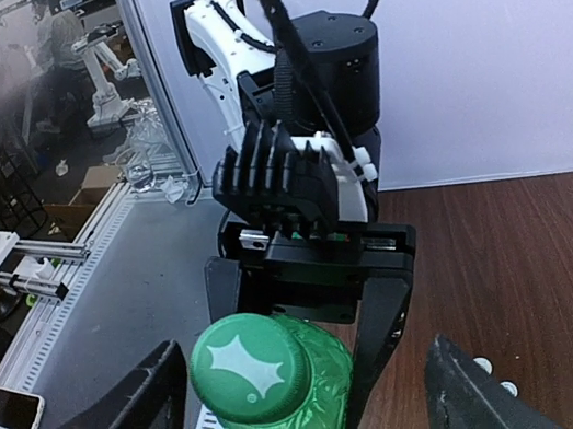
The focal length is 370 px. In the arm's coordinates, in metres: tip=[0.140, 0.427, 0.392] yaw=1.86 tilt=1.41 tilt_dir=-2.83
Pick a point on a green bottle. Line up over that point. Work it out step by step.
Green bottle: at (264, 371)
Going straight down, the gripper lands at: (306, 363)
Error right in the image ≈ -0.008 m
Error up in the image ≈ -0.009 m
Image right, in the arm's axes = (cos(yaw), sin(yaw)) = (cos(1.86), sin(1.86)) = (-0.285, 0.958)
Image up, in the arm's axes = (-sin(yaw), cos(yaw)) = (-0.958, -0.285)
Move = error right × image right + error up × image up = -0.008 × (-0.285, 0.958) + (-0.009) × (-0.958, -0.285) = (0.011, -0.005) m
Target = tip + move = (0.140, 0.427) + (0.011, -0.005) = (0.151, 0.422) m
Length of the move = √(0.011² + (-0.005)²) = 0.012 m
Lined up before the move (within 0.02 m)? 0.012 < 0.02, so yes
